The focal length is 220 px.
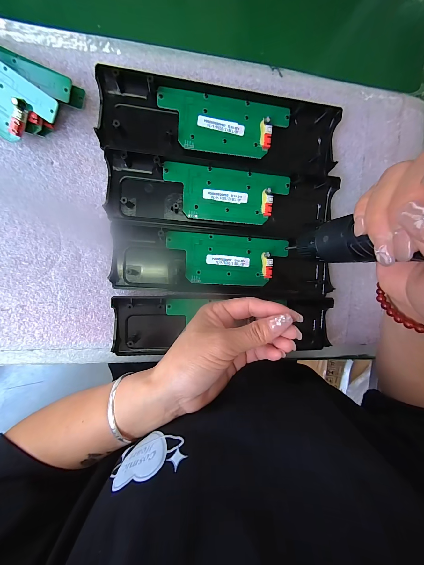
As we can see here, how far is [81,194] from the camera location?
0.230 metres

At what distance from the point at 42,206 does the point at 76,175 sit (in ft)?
0.152

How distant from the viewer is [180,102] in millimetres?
223

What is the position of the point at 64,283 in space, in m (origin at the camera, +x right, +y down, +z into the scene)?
(-0.152, 0.001, 0.229)

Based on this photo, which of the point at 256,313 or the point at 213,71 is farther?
the point at 213,71

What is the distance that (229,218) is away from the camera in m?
0.246

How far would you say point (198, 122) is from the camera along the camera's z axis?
227 mm

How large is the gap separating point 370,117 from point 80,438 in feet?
1.470

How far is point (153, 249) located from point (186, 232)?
4.0 cm

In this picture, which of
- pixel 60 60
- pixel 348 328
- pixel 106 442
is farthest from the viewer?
pixel 348 328

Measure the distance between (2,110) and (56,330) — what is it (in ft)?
0.682

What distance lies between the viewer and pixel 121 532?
12.8 cm

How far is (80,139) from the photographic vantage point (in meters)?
0.224

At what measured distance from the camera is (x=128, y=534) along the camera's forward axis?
0.125 m

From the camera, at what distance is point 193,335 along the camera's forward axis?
17.8 centimetres

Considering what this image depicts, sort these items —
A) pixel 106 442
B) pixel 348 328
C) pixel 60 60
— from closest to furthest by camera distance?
pixel 106 442
pixel 60 60
pixel 348 328

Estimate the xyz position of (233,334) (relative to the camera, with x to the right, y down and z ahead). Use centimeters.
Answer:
(1.7, 4.0, 17.2)

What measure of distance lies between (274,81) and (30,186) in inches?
10.98

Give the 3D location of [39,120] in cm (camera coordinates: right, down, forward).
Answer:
(-15.8, -14.8, 20.3)

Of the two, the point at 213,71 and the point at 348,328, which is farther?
the point at 348,328

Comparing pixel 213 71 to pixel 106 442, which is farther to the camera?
pixel 213 71

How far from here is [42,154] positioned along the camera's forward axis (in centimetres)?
22.1

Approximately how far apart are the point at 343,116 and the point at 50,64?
30.9cm
